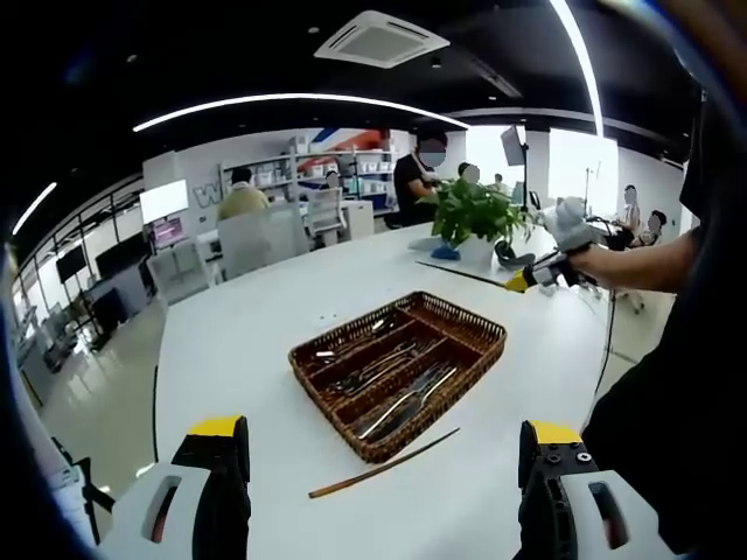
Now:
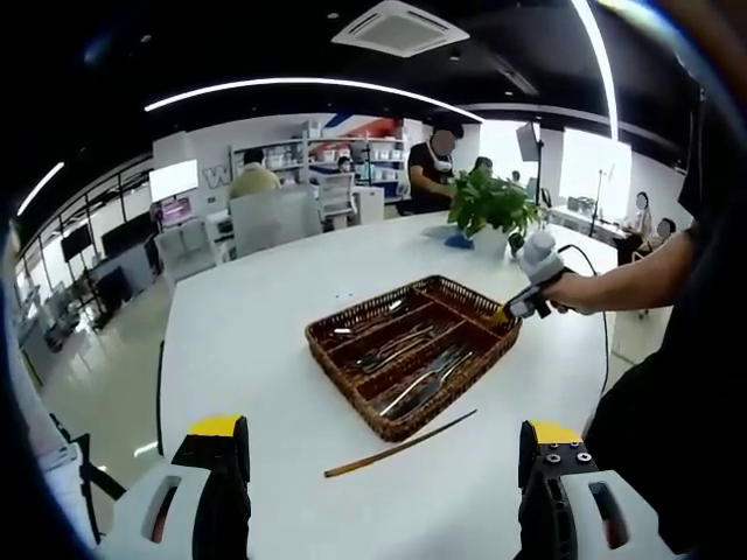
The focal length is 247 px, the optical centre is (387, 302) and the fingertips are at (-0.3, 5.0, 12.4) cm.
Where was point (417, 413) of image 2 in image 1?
[395, 436]
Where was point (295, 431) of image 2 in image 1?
[281, 453]
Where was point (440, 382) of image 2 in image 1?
[422, 401]
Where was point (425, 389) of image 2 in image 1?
[406, 409]
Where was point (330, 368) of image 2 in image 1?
[312, 392]
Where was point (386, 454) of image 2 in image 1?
[368, 475]
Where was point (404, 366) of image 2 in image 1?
[385, 388]
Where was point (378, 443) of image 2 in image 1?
[360, 465]
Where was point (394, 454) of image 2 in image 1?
[375, 475]
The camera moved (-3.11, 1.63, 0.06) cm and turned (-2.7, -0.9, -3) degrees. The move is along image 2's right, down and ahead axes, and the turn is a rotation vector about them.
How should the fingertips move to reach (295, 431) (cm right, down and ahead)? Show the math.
Match in image 1: (281, 453)
Lens distortion: too large to triangulate
Estimated depth ≈ 29.3 cm
Right of the camera ≈ -12.8 cm
Down from the camera ≈ 17.9 cm
Offset = (right, down, depth) - fingertips = (-12.8, 17.9, 29.3) - (-0.3, 5.0, 12.4) = (-12.5, 12.9, 16.9) cm
Between the fingers? no
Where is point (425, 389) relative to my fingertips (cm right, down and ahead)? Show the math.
Match in image 1: (406, 409)
Lens distortion: small
Without the rotation = (406, 409) rotated by (2.7, 0.9, 3) degrees = (404, 396)
Parallax in x = 404 - 425 = -21 px
Pixels from centre = 404 - 387 = 17 px
Depth = (focal length · move right - pixels from centre · move ahead) / parallax = (247 · (-3.11) - 17 · 0.06) / (-21) = (-768.17 - 1.02) / (-21) = -769.19 / (-21) = 36.6 cm
Right of the camera ≈ 5.9 cm
Down from the camera ≈ 13.5 cm
Offset = (right, down, depth) - fingertips = (5.9, 13.5, 36.6) - (-0.3, 5.0, 12.4) = (6.2, 8.5, 24.2) cm
Between the fingers? no
